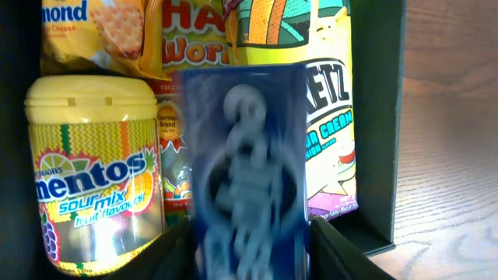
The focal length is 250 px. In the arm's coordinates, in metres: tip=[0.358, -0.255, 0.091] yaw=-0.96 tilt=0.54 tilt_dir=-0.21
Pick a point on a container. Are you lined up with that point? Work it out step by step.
Container: pixel (90, 112)
Spot straight below the gripper: (248, 229)
Offset right in the image ≈ -0.055 m
Offset up in the image ≈ 0.043 m
Image right, in the arm's axes = (cos(yaw), sin(yaw)) = (cos(-0.96), sin(-0.96)) = (0.574, -0.819)
Image up, in the arm's axes = (-sin(yaw), cos(yaw)) = (0.819, 0.574)
Move = offset right × image right + offset up × image up = -0.055 × (0.574, -0.819) + 0.043 × (0.819, 0.574) = (0.004, 0.070) m
Goal = tip + move = (0.358, -0.255) + (0.004, 0.070) = (0.362, -0.185) m
Length of the move = √(0.004² + 0.070²) = 0.070 m
Lined up (within 0.02 m)? 0.070 ≥ 0.02, so no
